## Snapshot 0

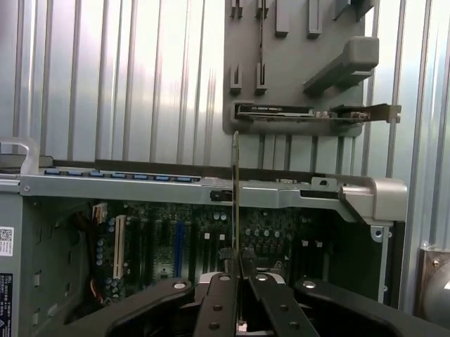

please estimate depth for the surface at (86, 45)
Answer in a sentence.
It's roughly 0.392 meters from the lens.

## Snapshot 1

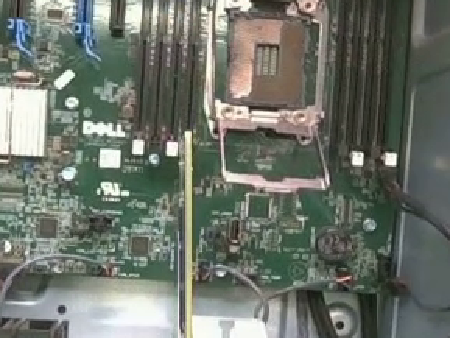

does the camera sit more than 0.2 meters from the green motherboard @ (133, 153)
Yes

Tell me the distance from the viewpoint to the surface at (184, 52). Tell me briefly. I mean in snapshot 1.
Around 0.396 meters.

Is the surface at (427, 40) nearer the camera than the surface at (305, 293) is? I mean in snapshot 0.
No

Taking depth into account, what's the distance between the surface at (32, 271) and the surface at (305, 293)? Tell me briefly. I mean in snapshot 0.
About 0.273 meters.

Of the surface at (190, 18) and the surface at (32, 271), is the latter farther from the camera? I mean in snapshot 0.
No

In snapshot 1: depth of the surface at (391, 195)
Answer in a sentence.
It's 0.381 meters away.

